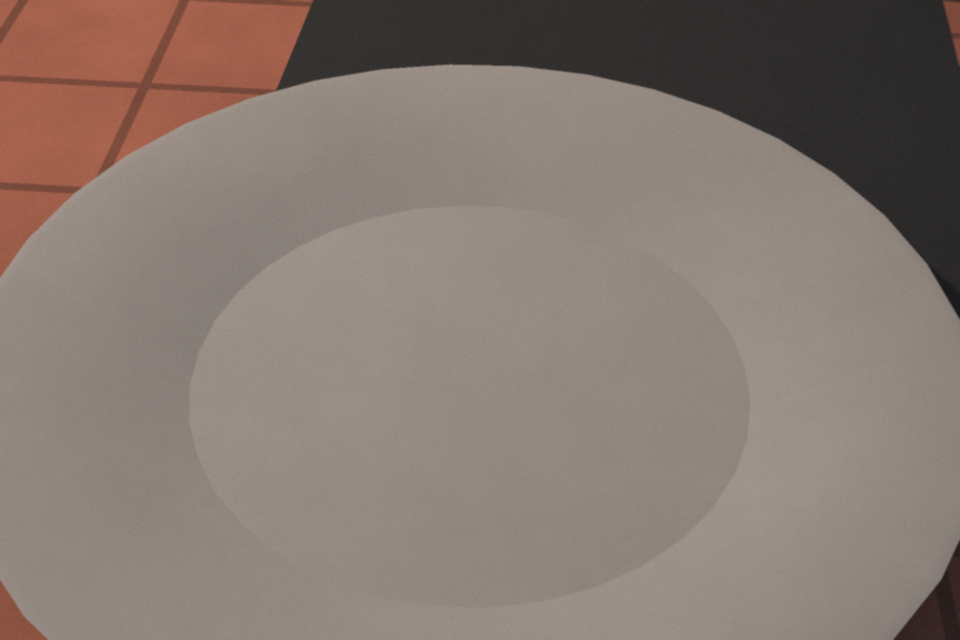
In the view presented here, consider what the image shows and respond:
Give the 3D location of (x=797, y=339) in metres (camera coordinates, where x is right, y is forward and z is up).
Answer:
(0.081, 0.354, -0.005)

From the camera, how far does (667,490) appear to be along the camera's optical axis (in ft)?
1.058

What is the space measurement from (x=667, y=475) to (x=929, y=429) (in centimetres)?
6.1

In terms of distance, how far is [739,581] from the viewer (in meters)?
0.296

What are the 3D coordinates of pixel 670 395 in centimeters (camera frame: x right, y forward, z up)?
(4.8, 34.5, -1.9)

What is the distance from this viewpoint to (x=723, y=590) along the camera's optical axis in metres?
0.294

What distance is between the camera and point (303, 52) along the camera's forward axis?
1.538 feet

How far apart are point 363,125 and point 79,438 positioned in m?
0.138

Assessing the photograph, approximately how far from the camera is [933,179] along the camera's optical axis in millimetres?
419

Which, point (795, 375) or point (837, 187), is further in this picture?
point (837, 187)

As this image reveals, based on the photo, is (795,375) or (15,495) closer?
(15,495)

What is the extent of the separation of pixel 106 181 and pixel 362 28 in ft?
0.432

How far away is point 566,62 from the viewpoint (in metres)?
0.466

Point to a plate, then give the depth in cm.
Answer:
(474, 378), 34.9 cm

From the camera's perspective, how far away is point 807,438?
0.329 metres

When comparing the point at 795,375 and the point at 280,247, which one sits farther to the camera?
the point at 280,247

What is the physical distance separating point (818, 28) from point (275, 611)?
0.300 m

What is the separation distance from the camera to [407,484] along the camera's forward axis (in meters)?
0.323
